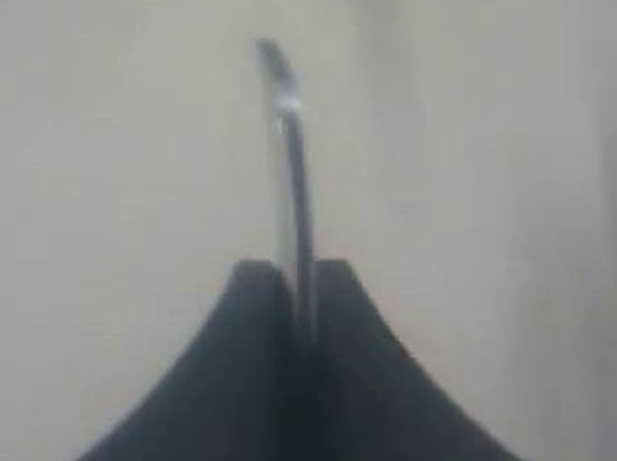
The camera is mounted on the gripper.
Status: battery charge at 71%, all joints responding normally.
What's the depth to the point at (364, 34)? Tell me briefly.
Roughly 19.5cm.
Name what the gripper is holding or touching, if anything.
a thin, shiny metal object with a bent tip
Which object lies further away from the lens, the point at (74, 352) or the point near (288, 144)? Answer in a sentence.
I think the point at (74, 352).
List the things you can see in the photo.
dark gripper jaws, thin shiny metal object, pale surface
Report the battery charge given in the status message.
The battery charge is 71%.
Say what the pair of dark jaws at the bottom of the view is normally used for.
They are normally used for gripping and holding objects.
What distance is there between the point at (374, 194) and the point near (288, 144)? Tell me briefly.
Estimated: 2.4cm.
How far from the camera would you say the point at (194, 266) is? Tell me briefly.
Depth: 22.2cm.
